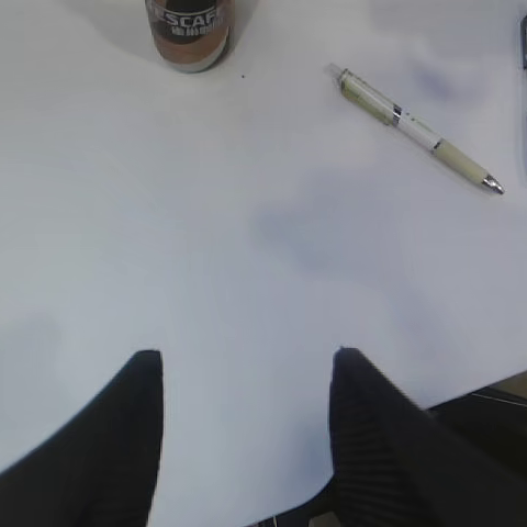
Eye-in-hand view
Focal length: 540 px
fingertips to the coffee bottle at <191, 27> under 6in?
nope
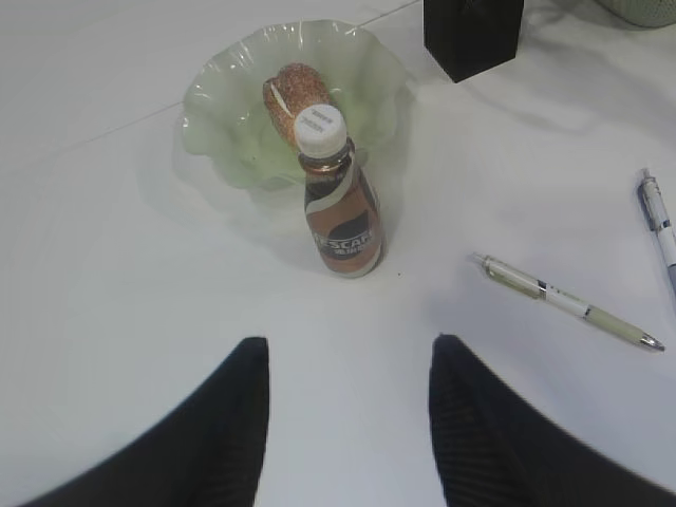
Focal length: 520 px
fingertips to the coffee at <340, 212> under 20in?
yep
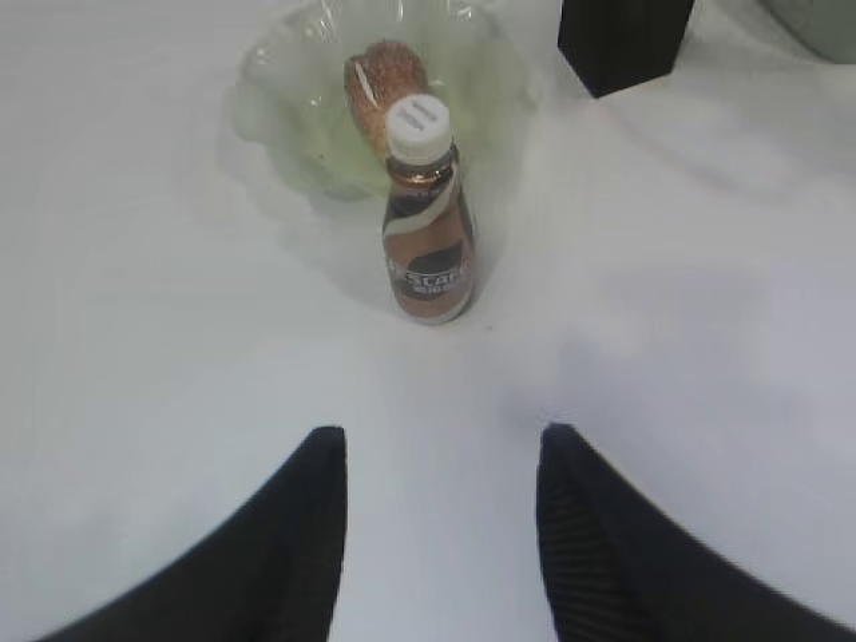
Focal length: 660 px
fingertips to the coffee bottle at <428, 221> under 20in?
yep
